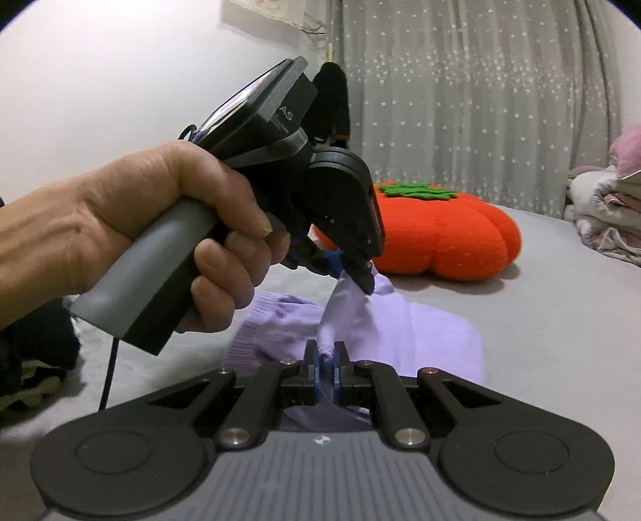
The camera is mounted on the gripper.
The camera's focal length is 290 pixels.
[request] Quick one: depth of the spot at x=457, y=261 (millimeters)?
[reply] About 359 mm from the camera.
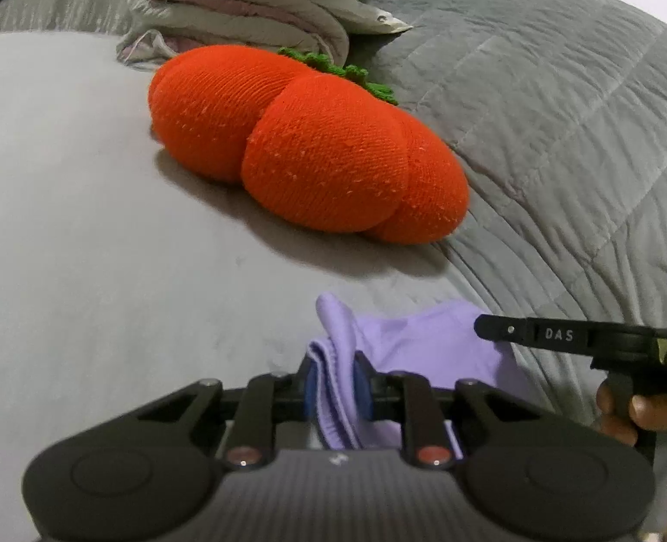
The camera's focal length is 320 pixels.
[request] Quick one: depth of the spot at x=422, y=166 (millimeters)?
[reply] About 248 mm from the camera.
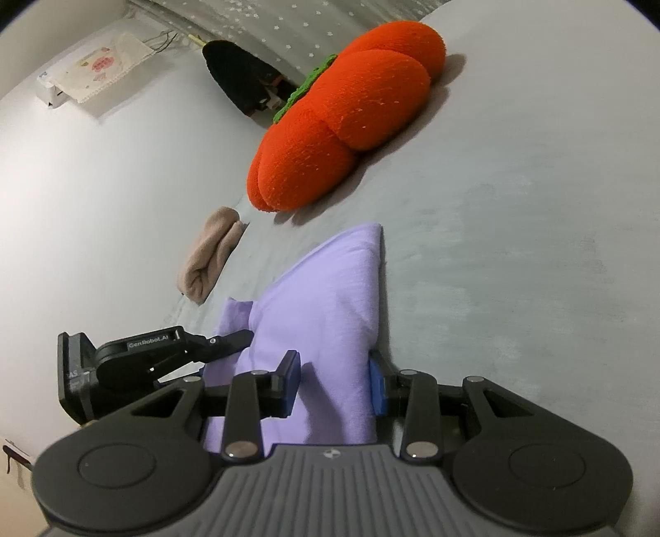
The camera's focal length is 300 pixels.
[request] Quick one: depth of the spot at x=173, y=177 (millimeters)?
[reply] About 1718 mm from the camera.
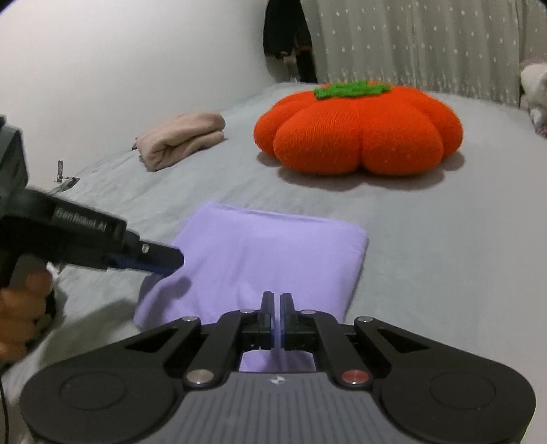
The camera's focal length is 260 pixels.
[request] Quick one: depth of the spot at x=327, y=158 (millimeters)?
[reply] About 337 mm from the camera.
